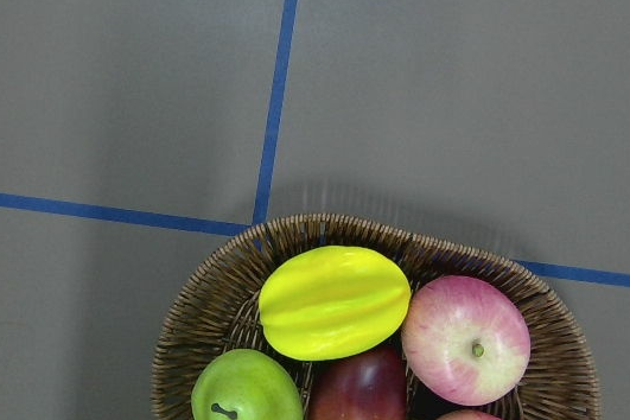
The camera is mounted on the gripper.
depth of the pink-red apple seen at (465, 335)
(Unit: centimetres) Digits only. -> 34.9
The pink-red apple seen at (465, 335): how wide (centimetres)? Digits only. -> 8.4
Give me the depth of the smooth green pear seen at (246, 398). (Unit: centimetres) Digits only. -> 34.4
